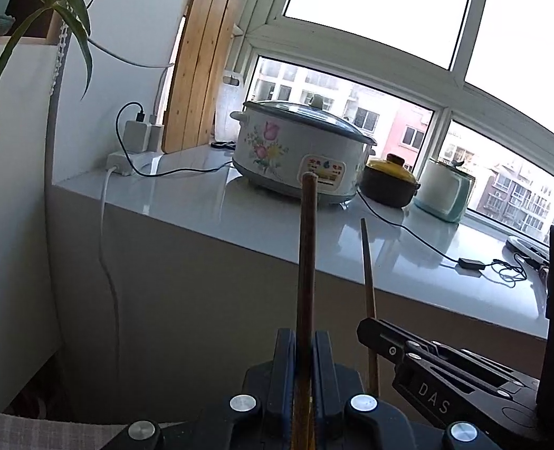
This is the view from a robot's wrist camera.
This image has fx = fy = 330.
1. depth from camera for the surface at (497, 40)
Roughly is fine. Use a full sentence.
The camera sees the surface at (497, 40) at a depth of 81 cm.
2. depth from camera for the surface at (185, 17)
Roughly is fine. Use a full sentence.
The camera sees the surface at (185, 17) at a depth of 56 cm.
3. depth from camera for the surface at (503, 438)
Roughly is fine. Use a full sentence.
The camera sees the surface at (503, 438) at a depth of 7 cm.
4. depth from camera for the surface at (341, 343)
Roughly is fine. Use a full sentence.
The camera sees the surface at (341, 343) at a depth of 38 cm.
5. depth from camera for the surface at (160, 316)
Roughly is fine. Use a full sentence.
The camera sees the surface at (160, 316) at a depth of 42 cm.
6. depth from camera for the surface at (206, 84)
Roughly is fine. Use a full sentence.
The camera sees the surface at (206, 84) at a depth of 77 cm.
